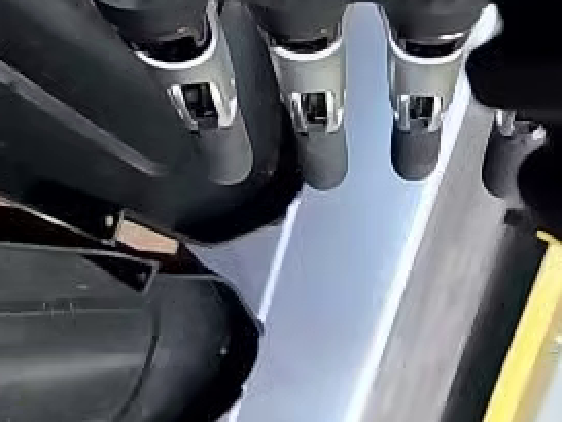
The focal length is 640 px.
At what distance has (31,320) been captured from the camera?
29.2 cm

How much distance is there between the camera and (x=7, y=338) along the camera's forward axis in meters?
0.286

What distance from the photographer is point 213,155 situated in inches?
6.80

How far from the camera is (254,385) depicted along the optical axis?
1.193 feet

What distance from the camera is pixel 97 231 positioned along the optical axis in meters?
0.277

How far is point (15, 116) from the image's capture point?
0.277 meters

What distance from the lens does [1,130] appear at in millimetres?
275

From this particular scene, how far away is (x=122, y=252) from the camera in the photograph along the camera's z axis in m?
0.289

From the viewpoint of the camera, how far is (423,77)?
5.71 inches

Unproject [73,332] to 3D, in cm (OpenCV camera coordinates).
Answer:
(-9.6, 5.7, 30.8)
